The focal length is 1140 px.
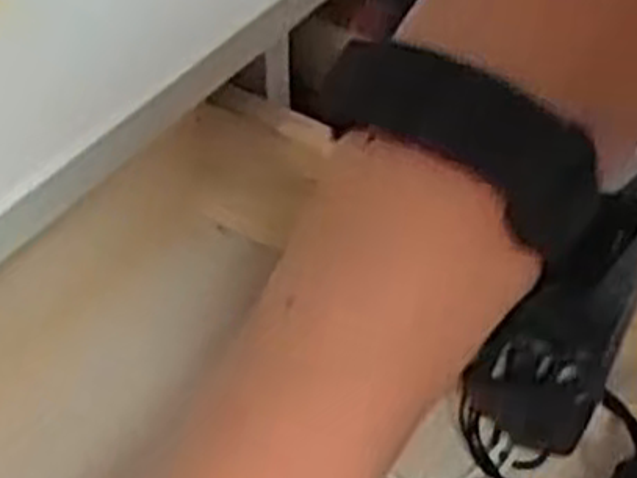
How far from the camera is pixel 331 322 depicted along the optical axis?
238mm

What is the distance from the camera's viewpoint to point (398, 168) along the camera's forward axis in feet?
0.806

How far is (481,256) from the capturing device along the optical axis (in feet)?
0.803

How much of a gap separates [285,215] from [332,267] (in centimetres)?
20.3

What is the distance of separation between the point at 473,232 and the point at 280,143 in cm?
18.6

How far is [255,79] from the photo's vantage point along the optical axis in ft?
1.449

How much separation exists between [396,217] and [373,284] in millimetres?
15

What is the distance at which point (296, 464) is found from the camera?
0.760ft

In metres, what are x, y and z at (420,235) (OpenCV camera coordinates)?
(0.021, -0.001, 0.243)

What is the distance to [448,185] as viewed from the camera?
243 millimetres

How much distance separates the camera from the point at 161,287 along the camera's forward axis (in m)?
0.437

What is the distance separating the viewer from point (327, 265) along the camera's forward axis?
0.242 m

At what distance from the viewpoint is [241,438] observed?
234 millimetres

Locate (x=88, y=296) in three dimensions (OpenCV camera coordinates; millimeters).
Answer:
(-84, 21, 417)

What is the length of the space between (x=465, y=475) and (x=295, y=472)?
160mm

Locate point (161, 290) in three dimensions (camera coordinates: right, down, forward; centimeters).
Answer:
(-6.0, 2.0, 43.7)
